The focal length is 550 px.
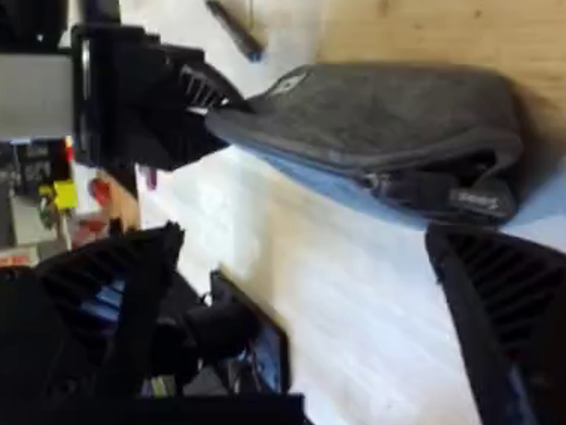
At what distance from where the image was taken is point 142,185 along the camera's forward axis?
1.042 metres

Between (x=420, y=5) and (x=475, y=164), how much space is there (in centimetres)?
12.0

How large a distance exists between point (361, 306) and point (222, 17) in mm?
321

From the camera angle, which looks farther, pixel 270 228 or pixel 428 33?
pixel 270 228

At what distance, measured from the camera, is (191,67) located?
1.211 feet

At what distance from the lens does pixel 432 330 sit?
1.132 feet

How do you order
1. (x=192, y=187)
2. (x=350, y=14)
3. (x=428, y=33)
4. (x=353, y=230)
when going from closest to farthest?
(x=428, y=33) < (x=350, y=14) < (x=353, y=230) < (x=192, y=187)

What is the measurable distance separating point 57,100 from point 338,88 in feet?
0.712

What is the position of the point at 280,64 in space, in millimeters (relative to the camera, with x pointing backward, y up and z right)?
(-469, 128, -2)

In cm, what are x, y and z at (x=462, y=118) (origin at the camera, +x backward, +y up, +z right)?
(-23.2, 4.1, 7.7)

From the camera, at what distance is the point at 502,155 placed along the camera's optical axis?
0.778 feet

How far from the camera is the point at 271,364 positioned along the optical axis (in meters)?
0.571

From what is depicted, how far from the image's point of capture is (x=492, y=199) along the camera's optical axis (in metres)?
0.240

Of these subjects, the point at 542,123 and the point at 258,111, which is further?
the point at 258,111

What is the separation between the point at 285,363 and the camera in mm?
555

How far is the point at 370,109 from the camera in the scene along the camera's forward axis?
0.840ft

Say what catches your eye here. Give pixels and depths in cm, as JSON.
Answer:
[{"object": "bag", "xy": [382, 128], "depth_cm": 24.2}]

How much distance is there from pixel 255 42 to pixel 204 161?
22.3 cm
